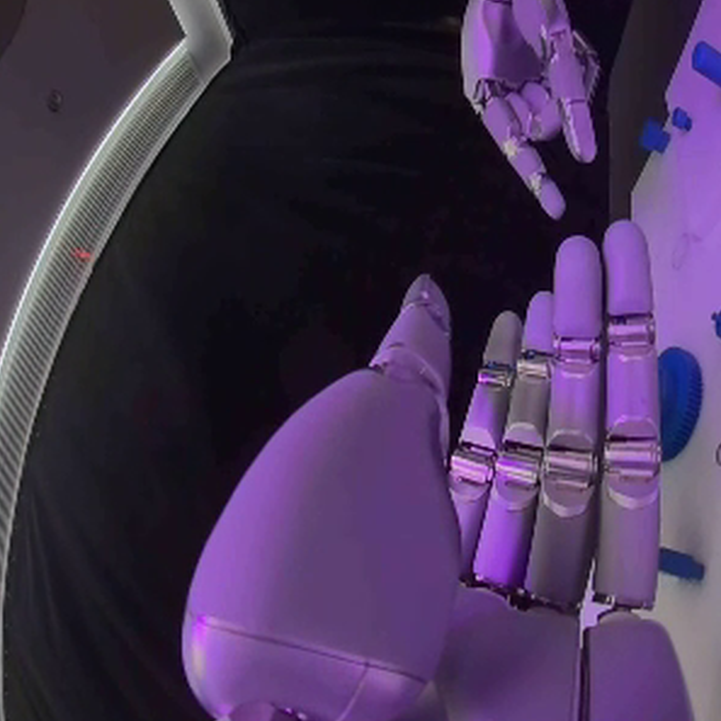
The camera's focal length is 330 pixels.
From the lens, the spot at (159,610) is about 63.9 centimetres away.
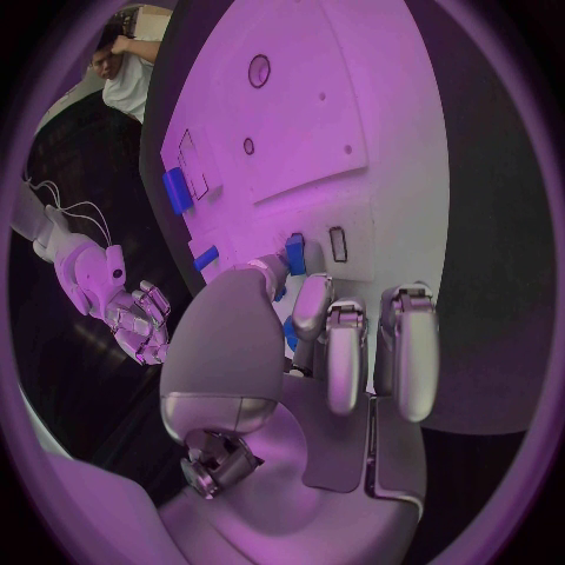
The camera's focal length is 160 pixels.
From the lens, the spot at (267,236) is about 16.3 centimetres away.
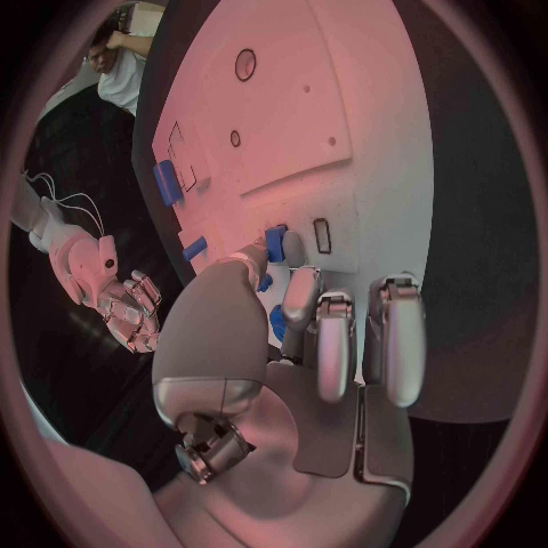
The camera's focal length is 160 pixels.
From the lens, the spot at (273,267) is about 18.3 centimetres away.
